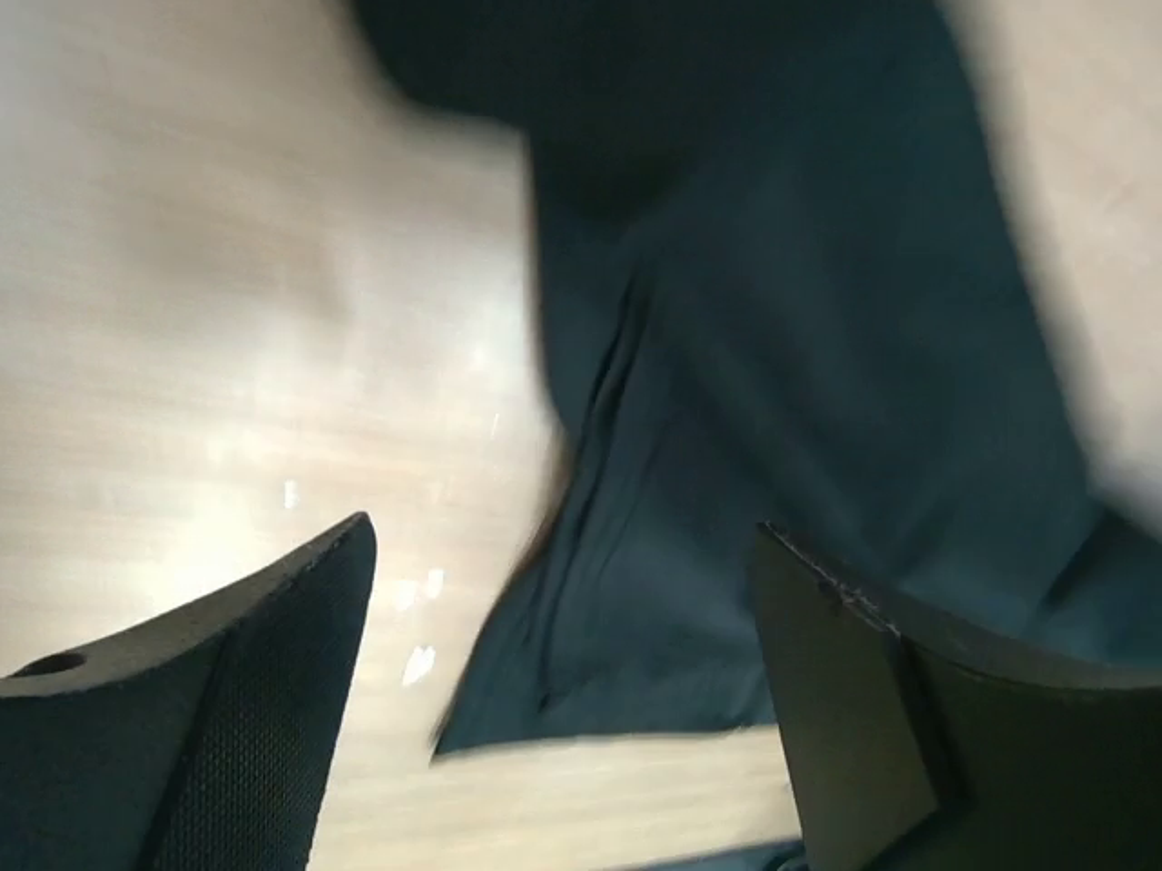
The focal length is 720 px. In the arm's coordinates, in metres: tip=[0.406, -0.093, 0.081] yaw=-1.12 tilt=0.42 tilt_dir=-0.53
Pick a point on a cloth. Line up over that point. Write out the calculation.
Cloth: pixel (792, 336)
Spot straight below the gripper: (484, 370)
Offset right in the image ≈ 0.103 m
Offset up in the image ≈ -0.009 m (measured in the arm's xy plane; from this camera angle, the point appears above the landing spot)
Image right, in the arm's axes = (cos(yaw), sin(yaw)) = (cos(-1.12), sin(-1.12)) = (0.436, -0.900)
Image up, in the arm's axes = (-sin(yaw), cos(yaw)) = (0.900, 0.436)
Move = offset right × image right + offset up × image up = 0.103 × (0.436, -0.900) + (-0.009) × (0.900, 0.436) = (0.037, -0.097) m
New position = tip + move = (0.406, -0.093) + (0.037, -0.097) = (0.443, -0.190) m
Length of the move = √(0.037² + (-0.097)²) = 0.104 m
Lined up before the move (within 0.02 m)? 0.104 ≥ 0.02, so no
